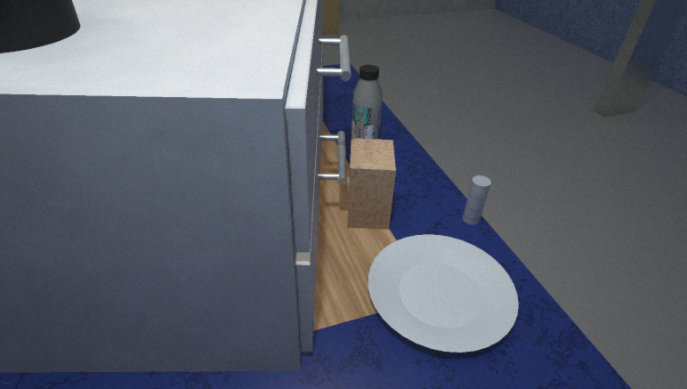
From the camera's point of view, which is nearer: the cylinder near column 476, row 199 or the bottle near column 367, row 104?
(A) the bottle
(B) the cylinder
B
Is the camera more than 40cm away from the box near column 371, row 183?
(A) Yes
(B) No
A
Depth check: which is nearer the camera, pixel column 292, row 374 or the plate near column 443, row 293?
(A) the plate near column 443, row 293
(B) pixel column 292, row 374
B
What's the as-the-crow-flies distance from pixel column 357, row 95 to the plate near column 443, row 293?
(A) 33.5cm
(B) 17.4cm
A
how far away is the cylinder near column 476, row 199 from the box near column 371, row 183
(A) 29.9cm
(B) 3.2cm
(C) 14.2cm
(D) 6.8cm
C
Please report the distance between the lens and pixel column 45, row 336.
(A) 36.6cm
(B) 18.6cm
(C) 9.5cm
A
